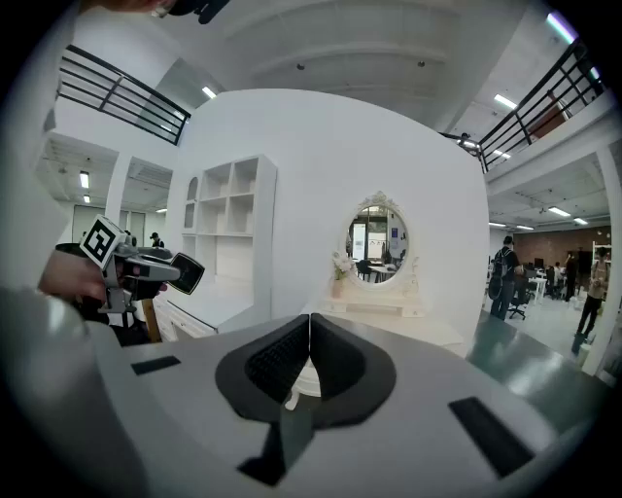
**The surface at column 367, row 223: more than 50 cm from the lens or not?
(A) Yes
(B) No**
A

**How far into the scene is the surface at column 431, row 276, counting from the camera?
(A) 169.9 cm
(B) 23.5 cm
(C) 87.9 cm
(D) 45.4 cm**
C

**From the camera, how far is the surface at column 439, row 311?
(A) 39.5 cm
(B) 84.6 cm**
B

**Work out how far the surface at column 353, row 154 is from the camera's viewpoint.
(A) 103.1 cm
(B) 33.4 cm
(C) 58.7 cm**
A

